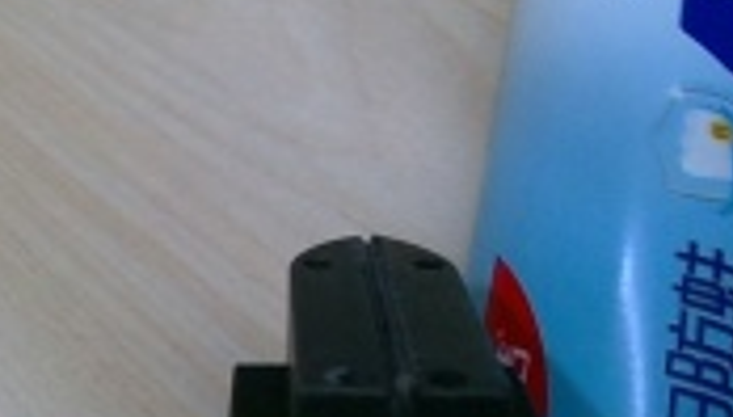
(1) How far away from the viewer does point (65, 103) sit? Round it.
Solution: approx. 15 centimetres
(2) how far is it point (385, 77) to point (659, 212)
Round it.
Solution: approx. 5 centimetres
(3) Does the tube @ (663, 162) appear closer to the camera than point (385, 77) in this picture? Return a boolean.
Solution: true
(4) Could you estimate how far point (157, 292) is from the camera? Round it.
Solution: approx. 14 centimetres
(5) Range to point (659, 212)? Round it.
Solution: approx. 12 centimetres
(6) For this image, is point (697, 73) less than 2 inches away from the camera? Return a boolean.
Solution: false
